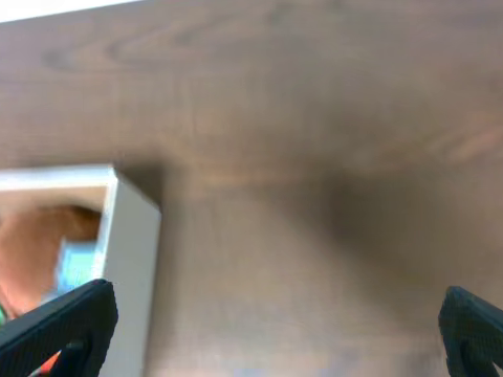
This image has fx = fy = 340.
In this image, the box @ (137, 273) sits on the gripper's left.
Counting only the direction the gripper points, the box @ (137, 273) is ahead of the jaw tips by 17.7 cm.
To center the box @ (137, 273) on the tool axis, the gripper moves 12.4 cm to the left and 13.0 cm down.
